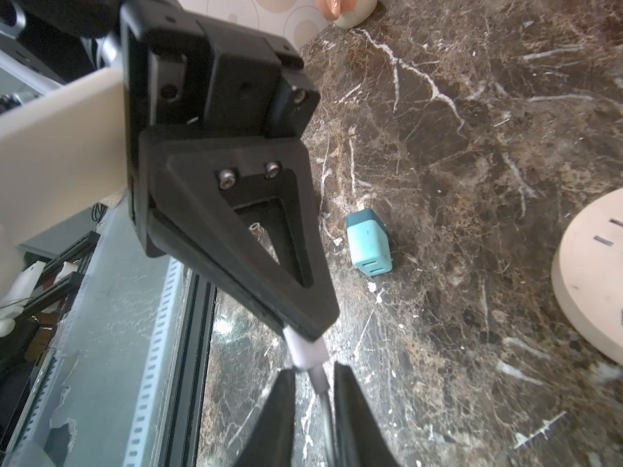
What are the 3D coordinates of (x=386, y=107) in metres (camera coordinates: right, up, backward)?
(0.094, 0.147, -0.327)

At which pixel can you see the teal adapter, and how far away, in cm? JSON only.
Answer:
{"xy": [368, 246], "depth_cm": 21.5}

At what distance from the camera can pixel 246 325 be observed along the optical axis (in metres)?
0.31

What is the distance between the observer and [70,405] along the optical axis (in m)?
0.45

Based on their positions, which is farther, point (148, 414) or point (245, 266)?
point (148, 414)

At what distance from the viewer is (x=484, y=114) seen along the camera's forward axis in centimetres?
25.0

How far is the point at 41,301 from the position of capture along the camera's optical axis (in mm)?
704

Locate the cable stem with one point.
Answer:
(321, 380)

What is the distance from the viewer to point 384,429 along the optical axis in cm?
19.3

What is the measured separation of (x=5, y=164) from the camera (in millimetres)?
73

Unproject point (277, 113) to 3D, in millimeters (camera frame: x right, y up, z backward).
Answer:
(-14, 47, -109)

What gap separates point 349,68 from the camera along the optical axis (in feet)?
1.33

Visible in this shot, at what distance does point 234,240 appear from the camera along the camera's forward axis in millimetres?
91

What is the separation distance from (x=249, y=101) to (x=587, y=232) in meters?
0.20

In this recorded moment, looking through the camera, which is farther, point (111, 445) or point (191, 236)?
point (111, 445)

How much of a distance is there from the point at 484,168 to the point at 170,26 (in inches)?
9.79

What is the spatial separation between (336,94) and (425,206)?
0.790ft

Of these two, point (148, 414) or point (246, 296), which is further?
point (148, 414)

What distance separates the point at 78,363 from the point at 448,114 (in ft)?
2.33
